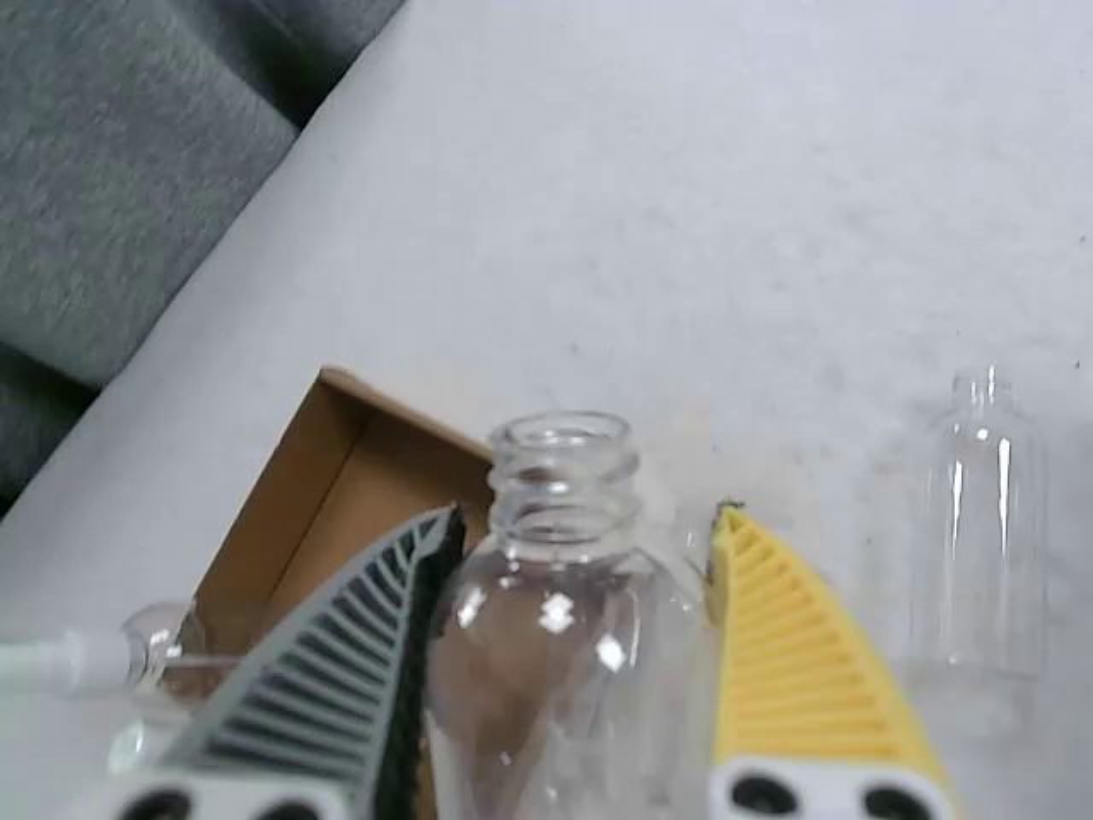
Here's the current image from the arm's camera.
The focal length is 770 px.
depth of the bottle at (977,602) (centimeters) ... 29
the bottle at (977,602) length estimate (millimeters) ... 119
